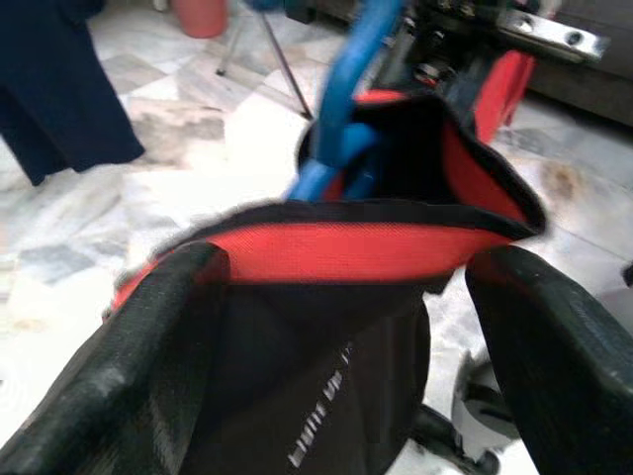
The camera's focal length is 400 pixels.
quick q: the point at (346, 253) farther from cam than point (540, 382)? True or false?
True.

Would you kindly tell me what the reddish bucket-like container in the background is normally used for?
Holding or carrying things.

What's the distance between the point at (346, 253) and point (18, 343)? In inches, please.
40.6 inches.

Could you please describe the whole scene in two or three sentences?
A black fabric item with bright red inner edges fills much of the view, with dark gripper fingers on either side and a blue tubular object at the top. Behind it is a pale, patterned stone floor, with dark blue cloth hanging at the upper left and a reddish container near the top. Some metal and black mechanical parts are visible at the upper right.

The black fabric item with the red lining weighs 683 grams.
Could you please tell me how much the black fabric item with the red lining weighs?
It weighs 683 grams.

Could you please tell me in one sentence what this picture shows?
A black fabric item with red lining and white lettering is held up close to the camera beside a blue tubular object, above a pale marble-like floor.

